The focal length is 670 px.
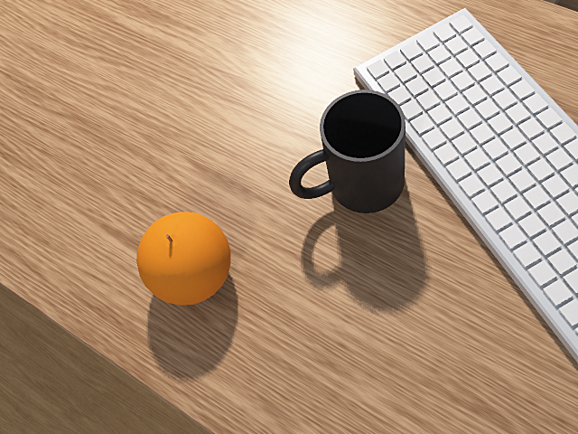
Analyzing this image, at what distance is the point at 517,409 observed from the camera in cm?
50.5

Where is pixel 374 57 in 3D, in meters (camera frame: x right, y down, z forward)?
(0.084, -0.156, 0.652)

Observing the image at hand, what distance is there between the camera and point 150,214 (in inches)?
24.72

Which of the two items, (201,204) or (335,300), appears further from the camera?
(201,204)

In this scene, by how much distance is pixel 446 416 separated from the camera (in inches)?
20.10

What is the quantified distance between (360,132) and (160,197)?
0.199m

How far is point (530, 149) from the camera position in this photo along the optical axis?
0.580 meters

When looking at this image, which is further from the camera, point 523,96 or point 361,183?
point 523,96

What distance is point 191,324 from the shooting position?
0.574 meters

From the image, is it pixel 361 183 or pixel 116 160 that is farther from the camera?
pixel 116 160

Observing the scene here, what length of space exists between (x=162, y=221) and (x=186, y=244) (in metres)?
0.035

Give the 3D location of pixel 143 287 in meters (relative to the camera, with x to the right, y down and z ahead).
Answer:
(-0.131, 0.063, 0.596)

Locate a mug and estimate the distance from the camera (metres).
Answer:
(358, 136), 0.601 metres

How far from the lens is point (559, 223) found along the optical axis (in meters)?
0.550

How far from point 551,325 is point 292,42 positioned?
14.83 inches

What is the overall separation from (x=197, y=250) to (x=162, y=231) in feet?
0.112

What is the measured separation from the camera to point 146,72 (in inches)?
27.74

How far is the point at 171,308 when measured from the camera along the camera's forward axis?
0.583 meters
